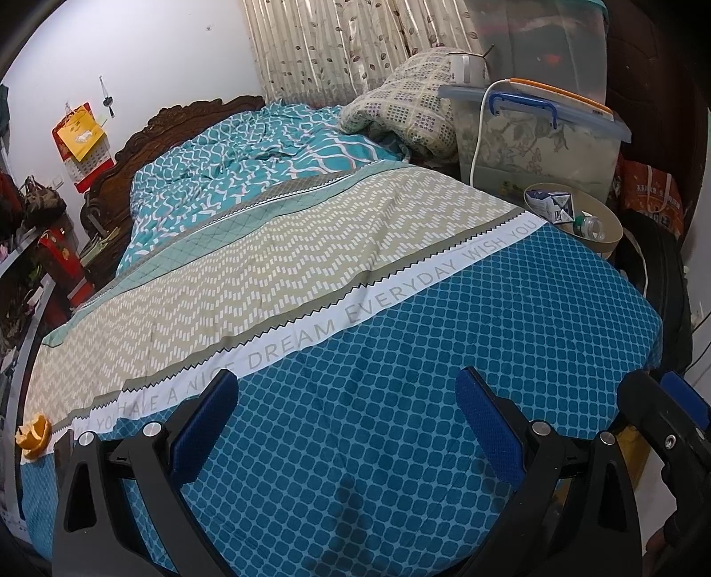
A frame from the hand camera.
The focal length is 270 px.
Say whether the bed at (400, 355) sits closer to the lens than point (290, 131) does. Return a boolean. True
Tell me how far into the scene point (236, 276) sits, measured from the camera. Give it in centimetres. 38.9 centimetres
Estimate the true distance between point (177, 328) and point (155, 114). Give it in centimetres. 226.1 centimetres
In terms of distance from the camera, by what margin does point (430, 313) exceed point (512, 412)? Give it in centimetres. 18.9 centimetres
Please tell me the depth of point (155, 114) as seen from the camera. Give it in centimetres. 139.5 centimetres
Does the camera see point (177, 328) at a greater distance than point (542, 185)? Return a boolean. False
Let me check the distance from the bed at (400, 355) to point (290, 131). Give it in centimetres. 156.8 centimetres
